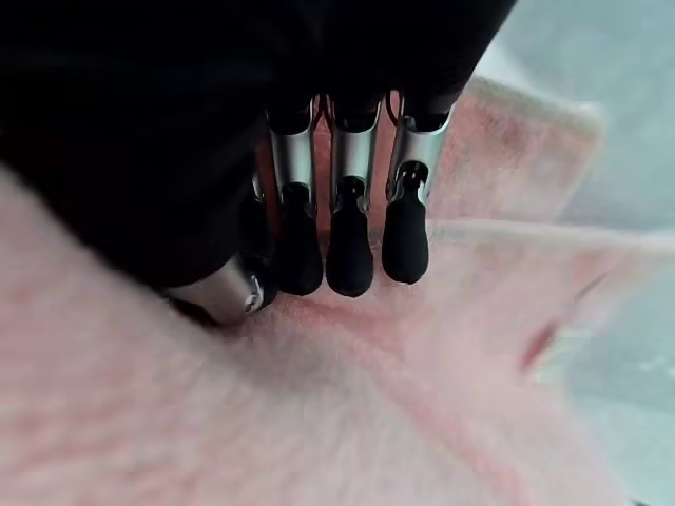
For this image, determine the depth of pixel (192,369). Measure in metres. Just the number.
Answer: 0.073
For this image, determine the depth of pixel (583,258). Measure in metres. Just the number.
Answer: 0.155
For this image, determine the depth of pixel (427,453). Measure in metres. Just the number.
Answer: 0.122
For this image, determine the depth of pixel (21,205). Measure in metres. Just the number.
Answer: 0.060
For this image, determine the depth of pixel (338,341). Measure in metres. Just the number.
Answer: 0.129
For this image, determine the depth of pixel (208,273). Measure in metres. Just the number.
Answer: 0.073
